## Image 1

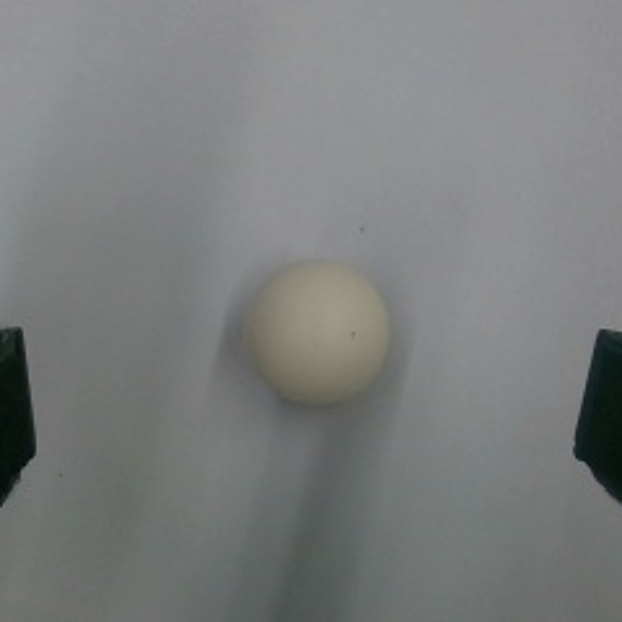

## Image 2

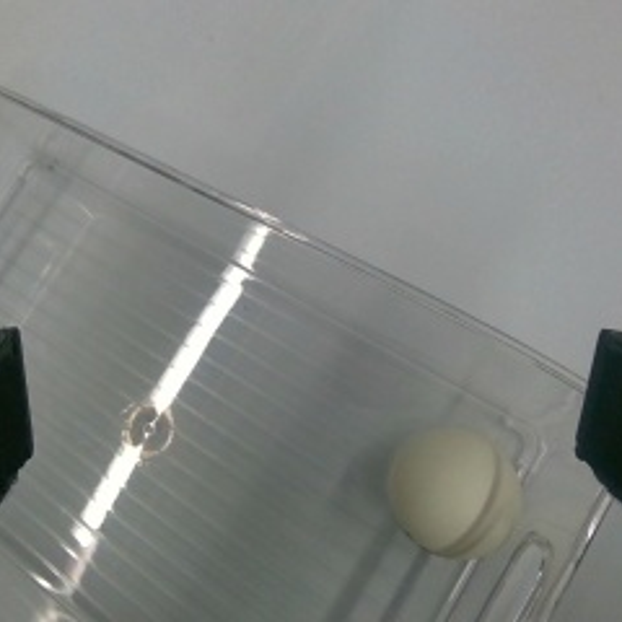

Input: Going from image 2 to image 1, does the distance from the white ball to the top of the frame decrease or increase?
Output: Decrease.
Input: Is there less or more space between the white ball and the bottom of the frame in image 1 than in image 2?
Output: More.
